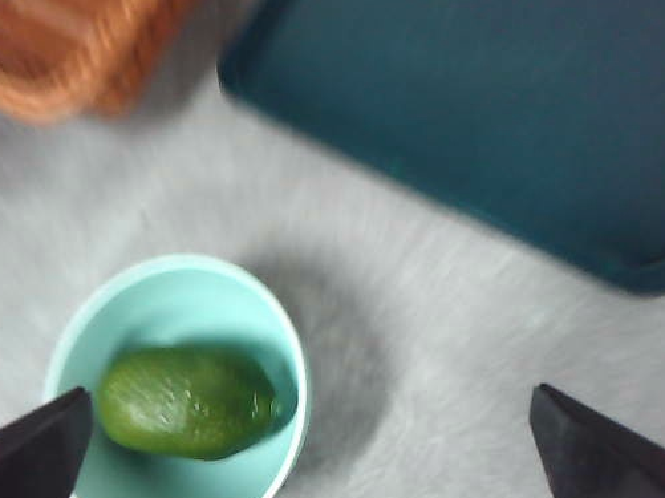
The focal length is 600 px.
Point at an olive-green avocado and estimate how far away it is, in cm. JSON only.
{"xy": [189, 404], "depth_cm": 24.9}
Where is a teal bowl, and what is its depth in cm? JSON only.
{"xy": [169, 310], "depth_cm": 29.0}
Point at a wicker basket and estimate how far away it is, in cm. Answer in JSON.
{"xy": [47, 36], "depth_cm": 39.0}
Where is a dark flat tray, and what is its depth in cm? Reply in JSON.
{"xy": [473, 76], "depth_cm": 30.0}
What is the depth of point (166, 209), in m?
0.34
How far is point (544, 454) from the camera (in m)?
0.11
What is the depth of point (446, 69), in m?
0.30
